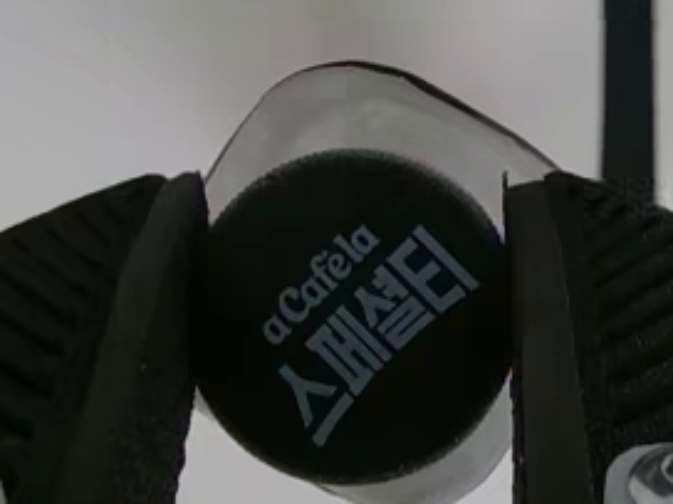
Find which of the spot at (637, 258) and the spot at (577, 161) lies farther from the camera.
spot at (577, 161)
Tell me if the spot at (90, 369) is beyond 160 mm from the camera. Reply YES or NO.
NO
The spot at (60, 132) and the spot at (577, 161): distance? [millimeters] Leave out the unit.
174
